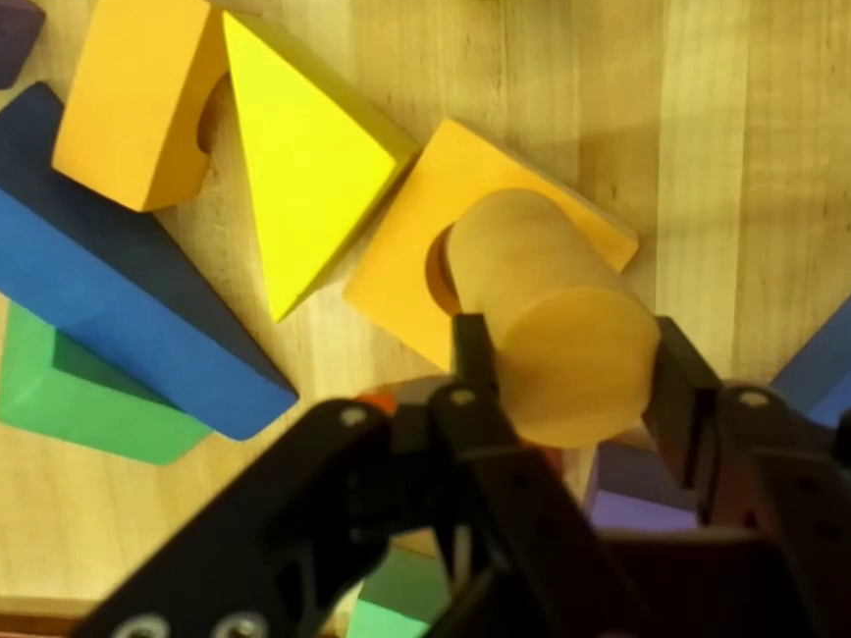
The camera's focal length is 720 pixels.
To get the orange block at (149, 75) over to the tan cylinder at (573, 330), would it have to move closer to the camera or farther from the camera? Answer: closer
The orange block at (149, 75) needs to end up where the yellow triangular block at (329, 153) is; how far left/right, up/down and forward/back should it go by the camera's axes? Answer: 6.0 cm right, 2.7 cm down, 0.8 cm back
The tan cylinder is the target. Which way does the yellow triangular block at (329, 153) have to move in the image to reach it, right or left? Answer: right
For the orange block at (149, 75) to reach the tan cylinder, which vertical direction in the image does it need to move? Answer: down
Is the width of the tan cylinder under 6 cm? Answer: yes
